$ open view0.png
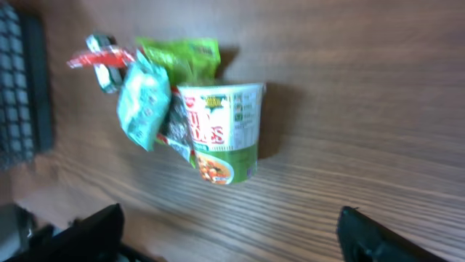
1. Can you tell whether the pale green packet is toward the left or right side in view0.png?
left
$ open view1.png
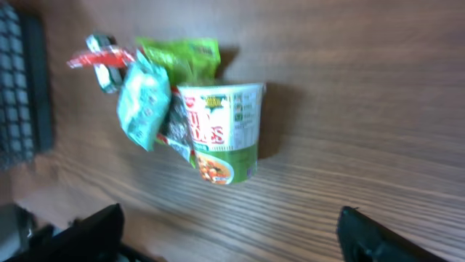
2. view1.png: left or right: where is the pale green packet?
left
